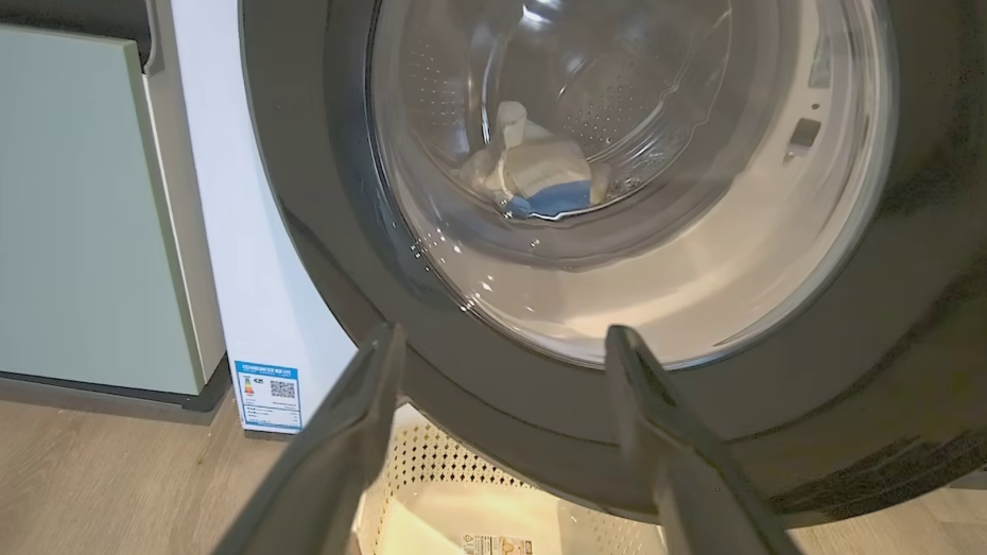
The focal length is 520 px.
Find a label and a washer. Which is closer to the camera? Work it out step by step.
Label: at (270, 383), depth ≈ 57.5 cm
Washer: at (661, 22), depth ≈ 37.5 cm
Comparison: 37.5 < 57.5
Closer to the camera: washer
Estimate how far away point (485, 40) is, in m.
0.392
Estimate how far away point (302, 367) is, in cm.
55.9
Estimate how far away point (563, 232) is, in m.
0.487
